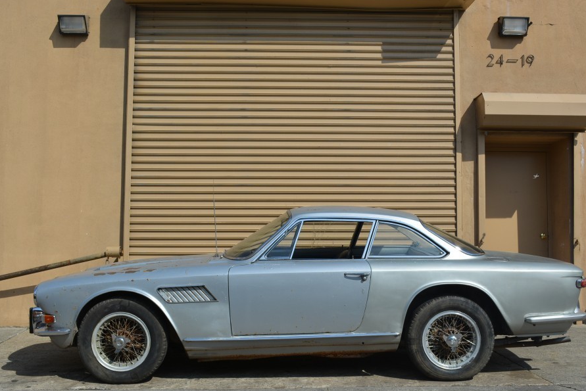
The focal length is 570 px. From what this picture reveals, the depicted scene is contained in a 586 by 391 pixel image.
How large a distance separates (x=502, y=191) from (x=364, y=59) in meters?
2.66

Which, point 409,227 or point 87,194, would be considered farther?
point 87,194

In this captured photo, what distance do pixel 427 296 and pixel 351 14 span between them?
14.3 feet

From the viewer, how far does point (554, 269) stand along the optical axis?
4.88m

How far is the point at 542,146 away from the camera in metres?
8.03

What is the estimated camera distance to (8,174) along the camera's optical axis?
744cm

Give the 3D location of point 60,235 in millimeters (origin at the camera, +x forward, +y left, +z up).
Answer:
(7423, 2976, -514)

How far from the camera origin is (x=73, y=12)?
301 inches

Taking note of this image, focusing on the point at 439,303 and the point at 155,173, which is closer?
the point at 439,303

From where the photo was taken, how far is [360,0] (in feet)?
24.5

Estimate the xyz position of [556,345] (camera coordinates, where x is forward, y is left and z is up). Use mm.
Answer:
(6300, -2908, -1658)

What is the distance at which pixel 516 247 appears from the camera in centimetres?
793

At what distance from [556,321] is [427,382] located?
1194mm

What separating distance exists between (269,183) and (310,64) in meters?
1.69

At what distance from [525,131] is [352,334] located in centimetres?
428

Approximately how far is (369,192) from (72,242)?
3.88 metres

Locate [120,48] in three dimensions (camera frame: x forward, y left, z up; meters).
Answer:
(7.61, 2.28, 1.93)

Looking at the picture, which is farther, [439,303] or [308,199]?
[308,199]

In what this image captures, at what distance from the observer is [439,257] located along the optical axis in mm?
4979

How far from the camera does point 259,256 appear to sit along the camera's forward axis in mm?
4899

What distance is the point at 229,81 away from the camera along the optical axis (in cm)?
760
